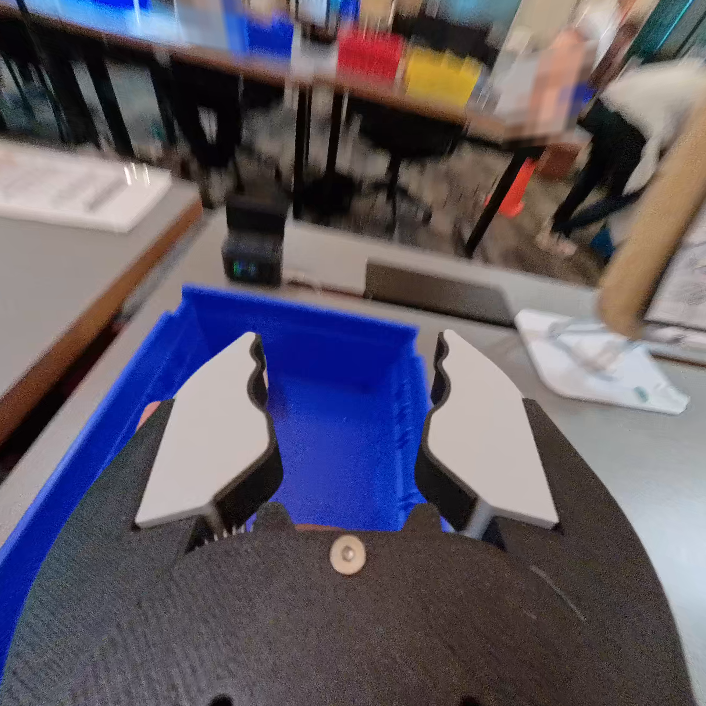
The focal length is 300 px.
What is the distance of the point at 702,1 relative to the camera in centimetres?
421.8

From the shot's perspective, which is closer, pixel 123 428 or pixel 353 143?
pixel 123 428

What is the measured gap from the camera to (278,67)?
118.8 centimetres

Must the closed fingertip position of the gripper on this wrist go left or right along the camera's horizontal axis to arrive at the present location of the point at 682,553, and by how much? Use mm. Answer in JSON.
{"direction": "right", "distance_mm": 333}

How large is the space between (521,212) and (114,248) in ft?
10.758

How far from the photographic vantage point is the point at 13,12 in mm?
1120

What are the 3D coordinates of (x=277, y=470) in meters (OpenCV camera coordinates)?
(-0.019, 0.030, 0.074)

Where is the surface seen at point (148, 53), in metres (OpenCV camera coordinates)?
(-0.866, -1.266, 1.254)

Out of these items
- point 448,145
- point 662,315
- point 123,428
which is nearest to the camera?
point 123,428

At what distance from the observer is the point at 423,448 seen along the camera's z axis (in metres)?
0.073

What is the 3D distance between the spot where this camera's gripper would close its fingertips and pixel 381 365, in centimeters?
17.5

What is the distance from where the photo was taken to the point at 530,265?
213.8 cm

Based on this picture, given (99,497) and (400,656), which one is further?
(99,497)

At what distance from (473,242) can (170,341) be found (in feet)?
7.097

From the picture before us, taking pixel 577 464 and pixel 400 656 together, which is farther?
pixel 577 464

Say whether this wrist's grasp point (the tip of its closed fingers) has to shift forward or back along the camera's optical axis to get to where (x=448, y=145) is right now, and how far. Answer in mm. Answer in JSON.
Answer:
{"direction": "forward", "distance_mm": 1714}

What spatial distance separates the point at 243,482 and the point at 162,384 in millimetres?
209

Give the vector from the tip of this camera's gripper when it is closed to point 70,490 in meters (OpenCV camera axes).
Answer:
(-0.148, 0.082, 0.012)

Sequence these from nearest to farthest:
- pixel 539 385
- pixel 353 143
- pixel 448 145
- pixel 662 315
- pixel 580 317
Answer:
pixel 662 315 → pixel 539 385 → pixel 580 317 → pixel 448 145 → pixel 353 143

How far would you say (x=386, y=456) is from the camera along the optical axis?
0.274 m

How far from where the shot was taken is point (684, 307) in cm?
27.7

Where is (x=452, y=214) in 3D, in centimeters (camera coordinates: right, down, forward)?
(82.6, -114.8, 245.1)

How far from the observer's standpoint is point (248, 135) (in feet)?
8.726

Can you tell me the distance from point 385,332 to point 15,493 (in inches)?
12.51

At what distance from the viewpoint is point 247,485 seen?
0.217 ft

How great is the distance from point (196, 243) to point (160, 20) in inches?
64.12

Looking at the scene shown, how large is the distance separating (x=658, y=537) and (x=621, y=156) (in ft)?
8.649
